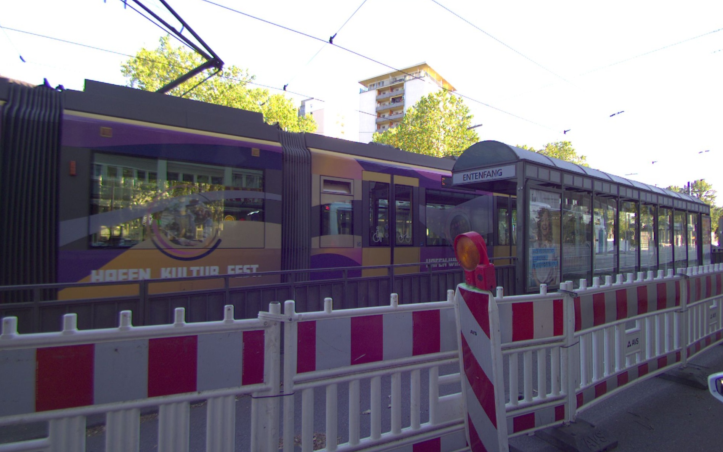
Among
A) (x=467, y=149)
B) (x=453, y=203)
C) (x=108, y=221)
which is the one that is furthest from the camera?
(x=453, y=203)

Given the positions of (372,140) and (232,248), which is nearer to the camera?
(232,248)

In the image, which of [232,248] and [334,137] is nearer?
[232,248]

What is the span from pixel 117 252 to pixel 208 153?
181cm

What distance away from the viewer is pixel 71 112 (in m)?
4.81

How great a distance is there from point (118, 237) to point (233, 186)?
1709 mm

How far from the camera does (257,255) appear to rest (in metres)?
6.16

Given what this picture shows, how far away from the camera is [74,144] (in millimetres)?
4808

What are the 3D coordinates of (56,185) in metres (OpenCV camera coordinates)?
(-5.45, -0.70, 6.73)

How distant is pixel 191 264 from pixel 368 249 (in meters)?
3.24

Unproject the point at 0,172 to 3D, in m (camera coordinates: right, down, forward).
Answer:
(-4.22, -0.60, 4.41)

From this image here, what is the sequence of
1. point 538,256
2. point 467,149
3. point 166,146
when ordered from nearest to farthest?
1. point 166,146
2. point 538,256
3. point 467,149

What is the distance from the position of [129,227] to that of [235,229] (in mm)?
1428

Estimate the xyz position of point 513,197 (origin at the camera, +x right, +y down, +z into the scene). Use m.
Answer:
(2.72, -0.49, 6.71)

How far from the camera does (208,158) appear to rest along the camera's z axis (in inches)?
223

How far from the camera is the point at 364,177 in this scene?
7.35 meters

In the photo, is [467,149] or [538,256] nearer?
[538,256]

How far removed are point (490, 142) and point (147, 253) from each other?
607 cm

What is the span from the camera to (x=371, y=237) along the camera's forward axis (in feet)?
24.5

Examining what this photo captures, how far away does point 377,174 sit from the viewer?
759 cm

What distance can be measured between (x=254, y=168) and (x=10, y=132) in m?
2.95

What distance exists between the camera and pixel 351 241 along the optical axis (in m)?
7.17

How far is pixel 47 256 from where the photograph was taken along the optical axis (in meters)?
4.64
